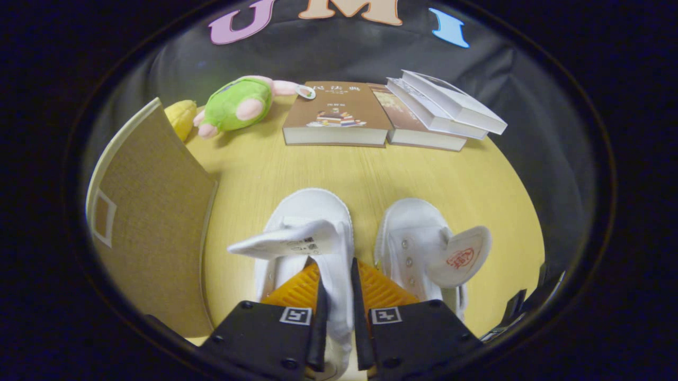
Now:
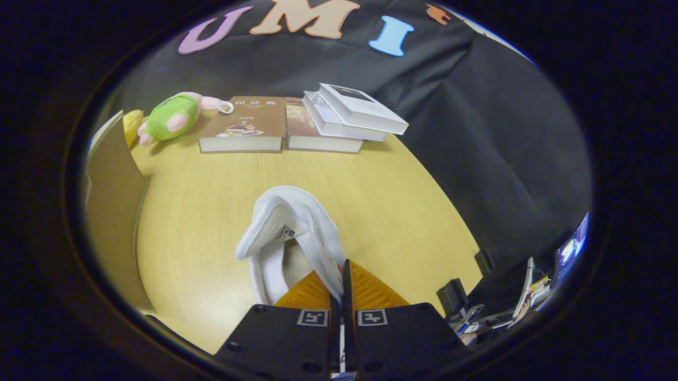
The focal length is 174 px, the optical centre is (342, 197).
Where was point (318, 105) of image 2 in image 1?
[413, 94]
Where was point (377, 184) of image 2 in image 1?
[481, 190]
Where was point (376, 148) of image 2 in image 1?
[476, 146]
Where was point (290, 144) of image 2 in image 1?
[394, 138]
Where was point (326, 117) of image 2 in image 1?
[431, 109]
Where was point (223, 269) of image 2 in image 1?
hidden
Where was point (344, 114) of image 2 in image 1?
[449, 107]
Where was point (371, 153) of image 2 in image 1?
[470, 152]
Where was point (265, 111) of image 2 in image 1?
[354, 98]
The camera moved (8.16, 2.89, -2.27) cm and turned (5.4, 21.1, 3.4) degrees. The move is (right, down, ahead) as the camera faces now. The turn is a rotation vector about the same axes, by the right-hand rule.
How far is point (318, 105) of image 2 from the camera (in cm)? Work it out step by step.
In image 1: (413, 94)
Lens distortion: too large to triangulate
Depth by eye ≈ 37.8 cm
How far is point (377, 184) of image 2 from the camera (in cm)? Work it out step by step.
In image 1: (481, 190)
Lens distortion: too large to triangulate
Depth by eye ≈ 35.0 cm
